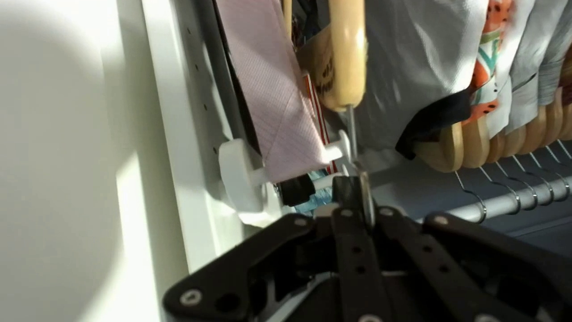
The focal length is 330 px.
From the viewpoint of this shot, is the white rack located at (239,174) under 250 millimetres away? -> yes
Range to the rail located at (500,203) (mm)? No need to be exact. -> 410
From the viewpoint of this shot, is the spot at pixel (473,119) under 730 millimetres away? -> yes
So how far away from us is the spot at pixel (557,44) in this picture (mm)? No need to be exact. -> 344
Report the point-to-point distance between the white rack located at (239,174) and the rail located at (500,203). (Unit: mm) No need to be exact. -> 374
